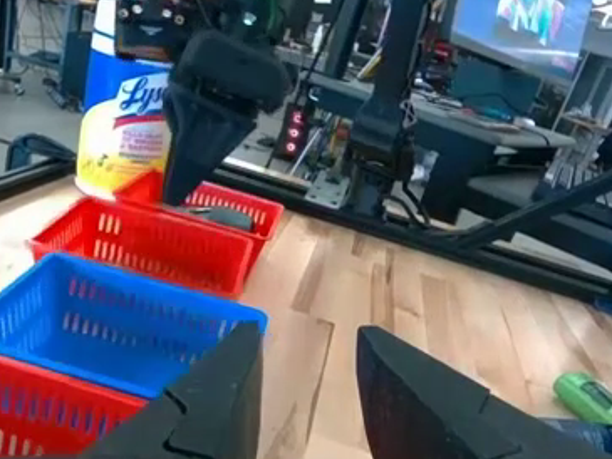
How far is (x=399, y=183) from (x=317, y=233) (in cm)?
17.9

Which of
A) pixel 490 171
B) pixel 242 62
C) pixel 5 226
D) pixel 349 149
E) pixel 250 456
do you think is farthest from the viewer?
pixel 490 171

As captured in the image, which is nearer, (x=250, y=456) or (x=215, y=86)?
(x=250, y=456)

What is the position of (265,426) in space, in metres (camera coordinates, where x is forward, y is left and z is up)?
(0.345, 0.026, -0.127)

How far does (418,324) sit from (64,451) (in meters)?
0.368

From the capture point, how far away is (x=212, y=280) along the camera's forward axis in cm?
46.3

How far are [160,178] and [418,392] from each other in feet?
1.582

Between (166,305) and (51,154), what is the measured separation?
1.263 ft

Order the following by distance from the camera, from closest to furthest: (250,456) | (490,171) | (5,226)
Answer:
(250,456) → (5,226) → (490,171)

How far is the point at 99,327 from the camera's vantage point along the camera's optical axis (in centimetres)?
37.2

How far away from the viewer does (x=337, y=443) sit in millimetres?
349

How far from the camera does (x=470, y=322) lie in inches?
23.18

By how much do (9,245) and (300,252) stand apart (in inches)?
11.91

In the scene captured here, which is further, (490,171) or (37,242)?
(490,171)

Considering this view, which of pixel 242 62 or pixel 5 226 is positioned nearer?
pixel 242 62

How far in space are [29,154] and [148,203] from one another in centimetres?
27.7

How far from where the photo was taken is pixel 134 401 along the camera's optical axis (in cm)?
25.6

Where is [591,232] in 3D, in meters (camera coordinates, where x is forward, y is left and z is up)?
(0.935, -0.469, -0.005)

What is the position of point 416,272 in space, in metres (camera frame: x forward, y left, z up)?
(0.668, -0.132, -0.052)

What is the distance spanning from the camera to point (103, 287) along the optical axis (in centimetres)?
36.0

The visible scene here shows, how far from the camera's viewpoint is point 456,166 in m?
1.081

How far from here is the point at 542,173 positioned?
130.0 cm

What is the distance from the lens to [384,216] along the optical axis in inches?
31.23
